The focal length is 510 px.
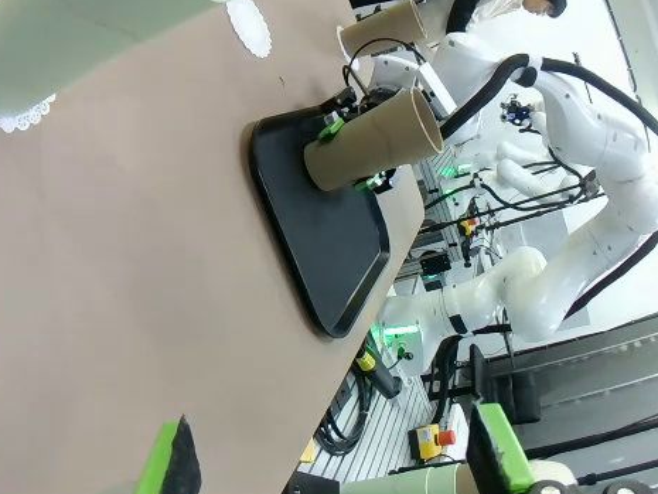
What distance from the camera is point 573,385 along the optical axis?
360.1 cm

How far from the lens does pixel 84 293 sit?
287 mm

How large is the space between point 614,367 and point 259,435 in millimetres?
4029

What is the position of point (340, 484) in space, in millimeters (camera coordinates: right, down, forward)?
(18, 389, 781)

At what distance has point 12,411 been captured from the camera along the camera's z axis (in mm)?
216

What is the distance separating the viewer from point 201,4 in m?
0.20

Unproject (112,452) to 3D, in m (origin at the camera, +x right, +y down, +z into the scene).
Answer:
(-0.128, 0.120, 0.268)

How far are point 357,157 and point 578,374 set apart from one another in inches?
149.89

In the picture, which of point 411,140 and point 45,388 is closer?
point 45,388

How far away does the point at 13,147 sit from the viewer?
0.26 meters

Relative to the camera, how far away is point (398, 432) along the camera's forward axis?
1.11 meters

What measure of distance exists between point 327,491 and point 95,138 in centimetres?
61.7

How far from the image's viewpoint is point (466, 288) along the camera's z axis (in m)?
1.00

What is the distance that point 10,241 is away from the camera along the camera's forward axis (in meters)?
0.25

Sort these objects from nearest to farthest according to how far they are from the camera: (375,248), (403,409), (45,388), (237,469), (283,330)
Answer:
(45,388) → (237,469) → (283,330) → (375,248) → (403,409)

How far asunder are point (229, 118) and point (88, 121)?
0.722 ft

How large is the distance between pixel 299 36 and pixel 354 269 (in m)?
0.44

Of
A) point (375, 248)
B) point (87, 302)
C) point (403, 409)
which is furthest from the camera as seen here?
point (403, 409)

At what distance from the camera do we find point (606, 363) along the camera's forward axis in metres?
3.68

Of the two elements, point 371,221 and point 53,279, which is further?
point 371,221

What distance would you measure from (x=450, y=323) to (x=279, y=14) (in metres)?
0.66

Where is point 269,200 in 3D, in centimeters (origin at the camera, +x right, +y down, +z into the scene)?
(-6.3, -4.9, 53.9)

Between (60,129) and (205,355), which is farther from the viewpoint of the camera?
(205,355)
